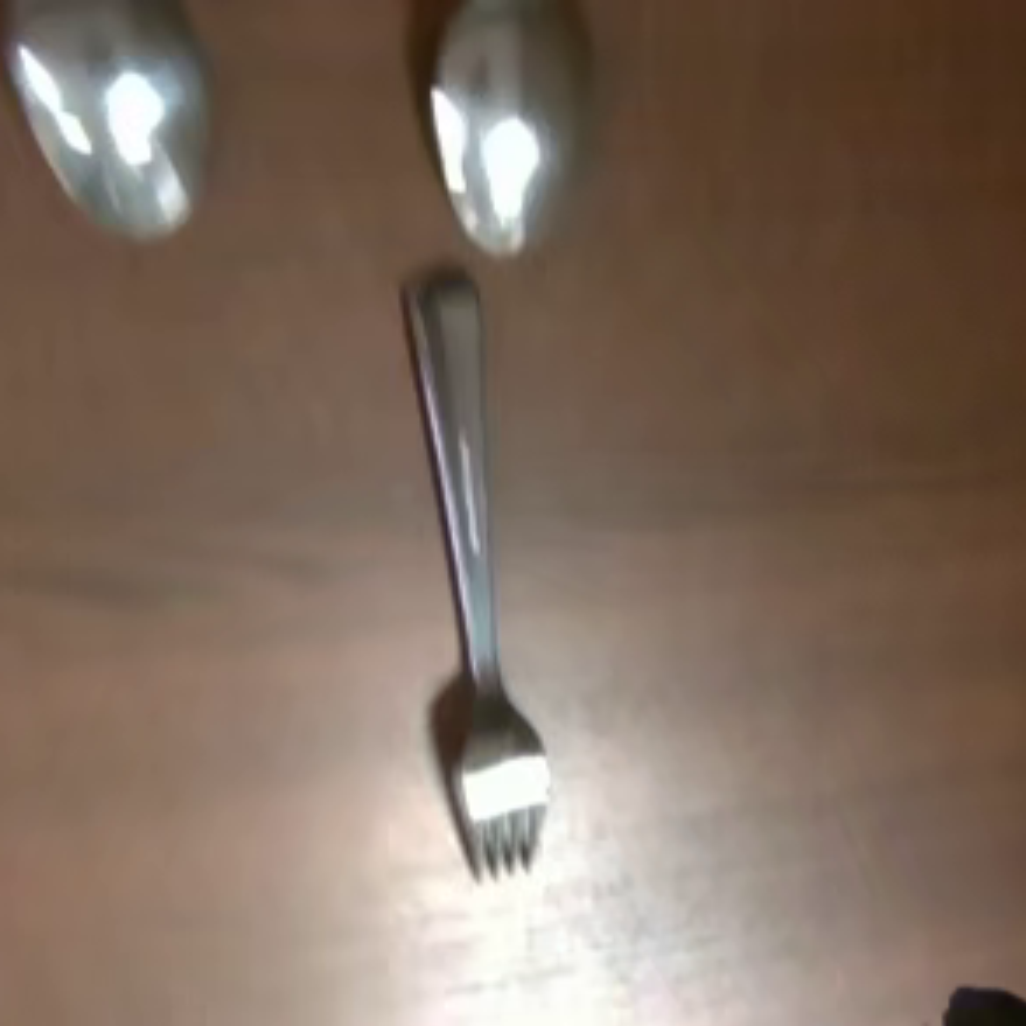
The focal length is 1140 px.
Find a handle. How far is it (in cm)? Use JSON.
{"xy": [439, 299], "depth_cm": 29.9}
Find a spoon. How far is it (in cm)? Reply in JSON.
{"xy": [103, 54], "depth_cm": 26.2}
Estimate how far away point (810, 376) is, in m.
0.332
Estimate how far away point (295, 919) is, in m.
0.357
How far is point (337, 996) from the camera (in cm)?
37.1
